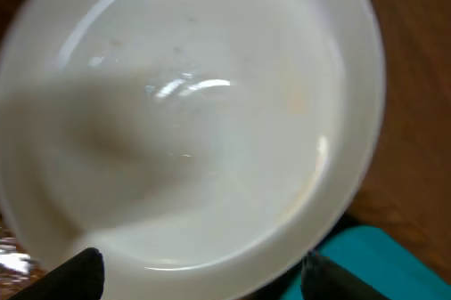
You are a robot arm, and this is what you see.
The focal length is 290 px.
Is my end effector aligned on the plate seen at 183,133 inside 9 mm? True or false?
False
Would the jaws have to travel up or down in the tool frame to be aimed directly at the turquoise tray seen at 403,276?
Down
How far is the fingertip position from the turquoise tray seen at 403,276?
~29.3 cm
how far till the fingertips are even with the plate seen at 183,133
~7.5 cm
